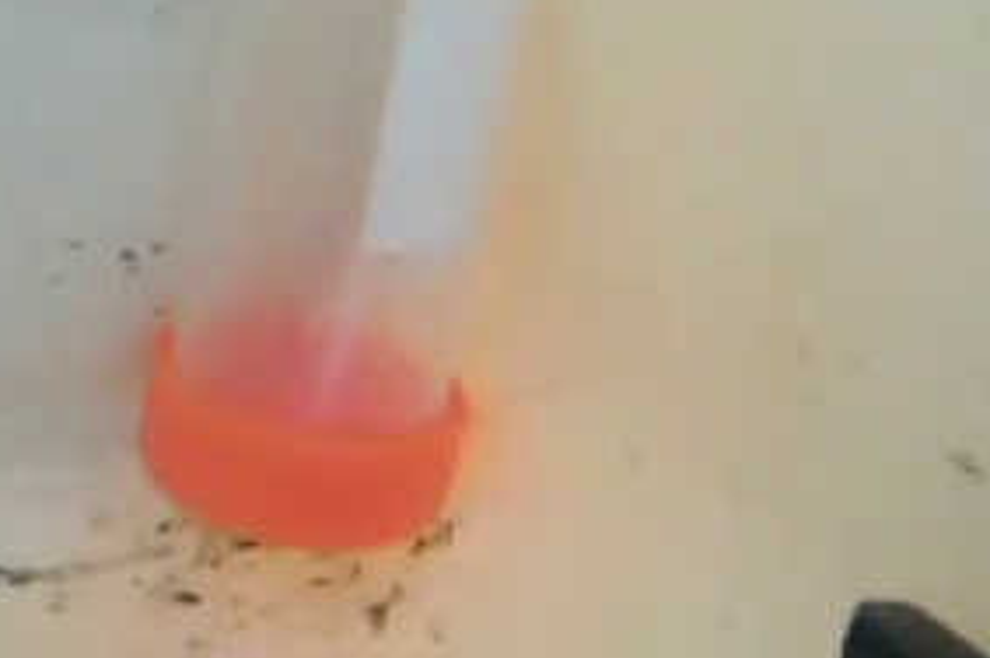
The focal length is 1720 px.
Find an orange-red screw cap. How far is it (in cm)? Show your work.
Position in the image: (295, 439)
Opposite edges: (285, 545), (323, 314)
Size in pixels = sqrt((323 - 285)^2 + (545 - 314)^2) = 234 px
Physical size: about 2.8 cm
Distance = focal length * physical size / size in pixels = 1720 * 2.8 / 234 = 20.6 cm
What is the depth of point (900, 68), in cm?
20.4
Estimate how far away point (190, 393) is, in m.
0.191
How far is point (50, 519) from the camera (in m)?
0.192
